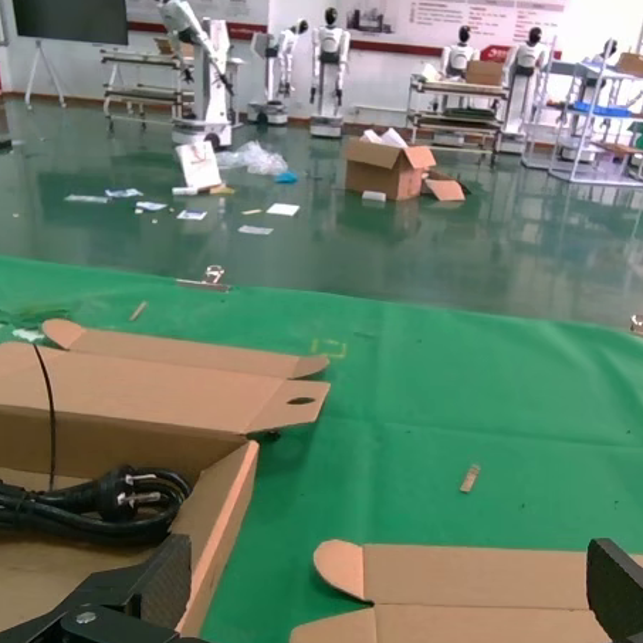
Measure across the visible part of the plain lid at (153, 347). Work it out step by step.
Physical size ≈ 29.2 cm
Edge pixels: (45, 332), (321, 371)
Apparent size = √((321 - 45)² + (371 - 332)²) = 279 px
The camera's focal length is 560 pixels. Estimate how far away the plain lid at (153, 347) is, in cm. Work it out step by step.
Depth = focal length · physical size / apparent size = 560 · 29.2 / 279 = 58.6 cm
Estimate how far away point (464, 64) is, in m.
5.63
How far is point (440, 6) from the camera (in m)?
5.56
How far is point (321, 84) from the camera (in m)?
5.86
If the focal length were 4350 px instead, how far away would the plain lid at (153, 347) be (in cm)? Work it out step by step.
Depth = focal length · physical size / apparent size = 4350 · 29.2 / 279 = 455.3 cm
